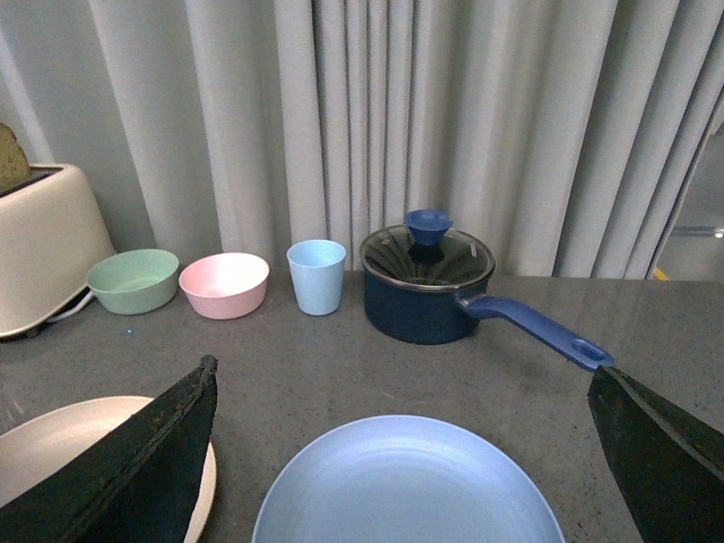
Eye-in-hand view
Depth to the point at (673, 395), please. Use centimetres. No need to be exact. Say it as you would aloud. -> forty-nine centimetres
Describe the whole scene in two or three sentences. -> A dark grey tabletop holds kitchen items in front of a light grey curtain. Along the back are a cream toaster with bread in it, a green bowl, a pink bowl, a light blue cup and a dark blue pot with a handle. Nearer the camera are a peach-coloured plate and a pale blue plate, with two black gripper fingers reaching in from the sides.
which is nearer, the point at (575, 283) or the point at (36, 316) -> the point at (36, 316)
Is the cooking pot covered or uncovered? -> The pot is covered with a lid.
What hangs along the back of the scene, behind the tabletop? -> Light grey curtains
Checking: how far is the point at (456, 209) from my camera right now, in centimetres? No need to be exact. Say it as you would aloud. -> sixty-eight centimetres
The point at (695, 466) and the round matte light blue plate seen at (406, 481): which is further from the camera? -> the round matte light blue plate seen at (406, 481)
